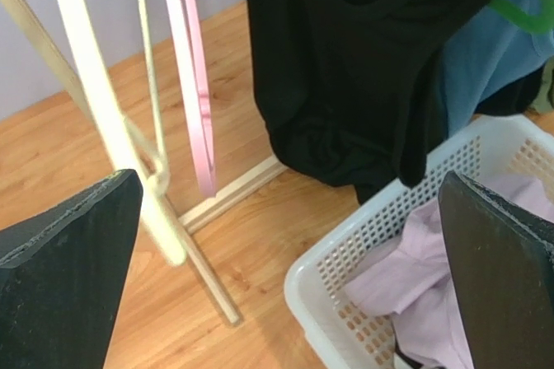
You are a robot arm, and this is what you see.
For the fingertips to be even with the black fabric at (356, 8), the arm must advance 11.8 inches.
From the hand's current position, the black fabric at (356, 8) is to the right.
